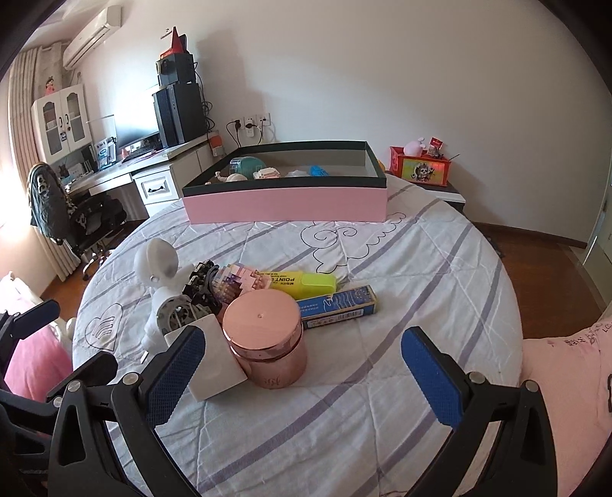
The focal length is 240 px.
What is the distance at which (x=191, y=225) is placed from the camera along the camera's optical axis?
32.8cm

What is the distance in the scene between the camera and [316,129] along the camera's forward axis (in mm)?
1274

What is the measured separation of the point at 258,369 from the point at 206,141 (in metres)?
1.492

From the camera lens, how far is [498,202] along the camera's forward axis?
1.296 metres

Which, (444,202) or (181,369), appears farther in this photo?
(444,202)

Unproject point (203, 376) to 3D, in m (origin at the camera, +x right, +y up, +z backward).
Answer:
(-0.062, -0.072, -0.127)

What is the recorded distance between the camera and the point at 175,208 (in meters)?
0.384

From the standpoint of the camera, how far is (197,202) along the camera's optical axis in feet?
1.018

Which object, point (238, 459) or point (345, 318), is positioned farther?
point (345, 318)

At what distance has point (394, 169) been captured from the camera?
1.243 meters

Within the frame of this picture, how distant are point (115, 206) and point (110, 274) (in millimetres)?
1748

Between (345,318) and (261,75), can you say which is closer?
(345,318)

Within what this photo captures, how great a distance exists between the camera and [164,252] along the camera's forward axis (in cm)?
18.2

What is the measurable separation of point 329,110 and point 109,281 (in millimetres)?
1389

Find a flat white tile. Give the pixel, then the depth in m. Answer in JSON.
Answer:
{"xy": [217, 363], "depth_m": 0.133}

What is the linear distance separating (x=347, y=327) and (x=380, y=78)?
1446 mm

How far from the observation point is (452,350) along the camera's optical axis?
0.467 feet

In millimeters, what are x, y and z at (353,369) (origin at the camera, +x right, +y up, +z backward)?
(35, -74, -147)
